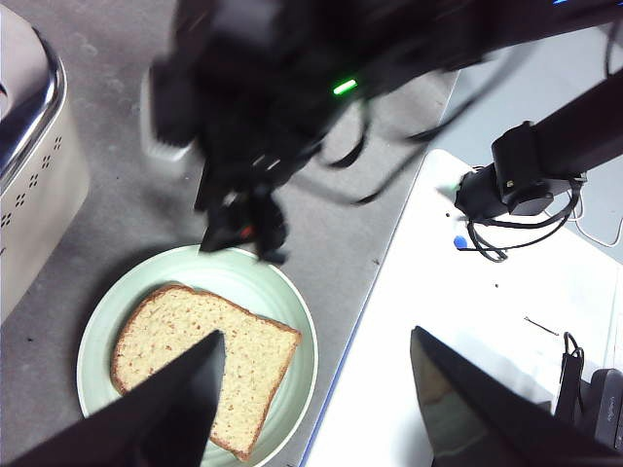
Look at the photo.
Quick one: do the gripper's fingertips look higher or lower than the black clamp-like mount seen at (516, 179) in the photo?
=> lower
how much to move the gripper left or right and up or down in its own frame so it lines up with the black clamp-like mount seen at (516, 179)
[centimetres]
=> right 19.7 cm / down 3.4 cm
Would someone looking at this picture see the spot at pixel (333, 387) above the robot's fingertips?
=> no
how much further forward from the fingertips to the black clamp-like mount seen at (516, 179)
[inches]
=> roughly 13.1 in
